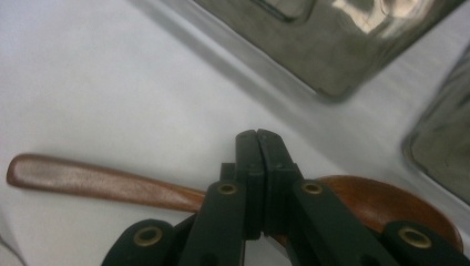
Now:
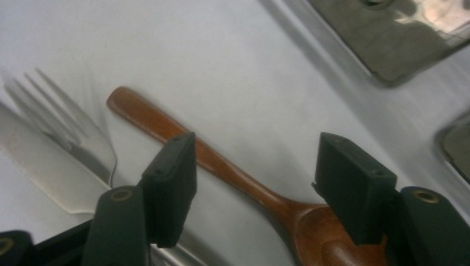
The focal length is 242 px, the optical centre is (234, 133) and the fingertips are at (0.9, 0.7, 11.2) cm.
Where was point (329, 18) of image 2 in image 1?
[255, 40]
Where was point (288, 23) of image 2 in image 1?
[212, 54]
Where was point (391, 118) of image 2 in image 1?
[350, 136]
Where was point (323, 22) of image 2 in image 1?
[250, 45]
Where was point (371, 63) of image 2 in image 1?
[313, 80]
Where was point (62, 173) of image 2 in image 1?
out of view
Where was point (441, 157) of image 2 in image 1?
[414, 169]
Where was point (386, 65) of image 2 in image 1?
[329, 79]
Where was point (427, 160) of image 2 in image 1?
[399, 174]
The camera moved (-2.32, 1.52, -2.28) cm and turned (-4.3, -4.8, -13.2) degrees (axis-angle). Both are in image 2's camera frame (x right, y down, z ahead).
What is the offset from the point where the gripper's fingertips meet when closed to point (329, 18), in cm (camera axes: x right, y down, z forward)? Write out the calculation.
Same point in image 1: (255, 40)
Lens distortion: small
Corrected for the turn = (255, 40) rotated by (4.3, 4.8, 13.2) degrees = (300, 27)
Disparity in x = 300 − 329 = -29 px
Pixels from centre = 300 − 234 = 66 px
Depth = (focal length × move right − pixels from centre × move ahead) / disparity = (242 × (-2.32) − 66 × (-2.28)) / (-29) = (-561.44 − (-150.48)) / (-29) = -410.96 / (-29) = 14.2 cm
Right of the camera = (x − centre x) × depth / focal length = (329 − 234) × 14.2 / 242 = 5.6 cm
Down from the camera = (y − centre y) × depth / focal length = (18 − 133) × 14.2 / 242 = -6.7 cm
From the fingertips = (right, down, depth) − fingertips = (5.6, -6.7, 14.2) − (0.9, 0.7, 11.2) = (4.7, -7.4, 3.0) cm
Between the fingers? no
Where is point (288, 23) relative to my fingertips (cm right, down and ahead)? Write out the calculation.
Same point in image 1: (212, 54)
Lens distortion: small
Corrected for the turn = (212, 54) rotated by (4.3, 4.8, 13.2) degrees = (253, 33)
Disparity in x = 253 − 288 = -35 px
Pixels from centre = 253 − 234 = 19 px
Depth = (focal length × move right − pixels from centre × move ahead) / disparity = (242 × (-2.32) − 19 × (-2.28)) / (-35) = (-561.44 − (-43.32)) / (-35) = -518.12 / (-35) = 14.8 cm
Right of the camera = (x − centre x) × depth / focal length = (288 − 234) × 14.8 / 242 = 3.3 cm
Down from the camera = (y − centre y) × depth / focal length = (23 − 133) × 14.8 / 242 = -6.7 cm
From the fingertips = (right, down, depth) − fingertips = (3.3, -6.7, 14.8) − (0.9, 0.7, 11.2) = (2.4, -7.4, 3.6) cm
Between the fingers? no
